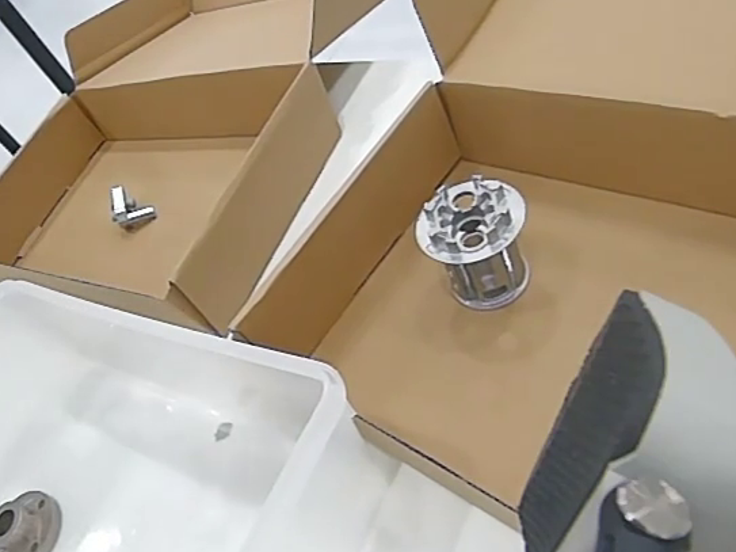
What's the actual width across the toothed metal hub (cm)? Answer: About 4.9cm.
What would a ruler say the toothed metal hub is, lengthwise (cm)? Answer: About 7.4cm.
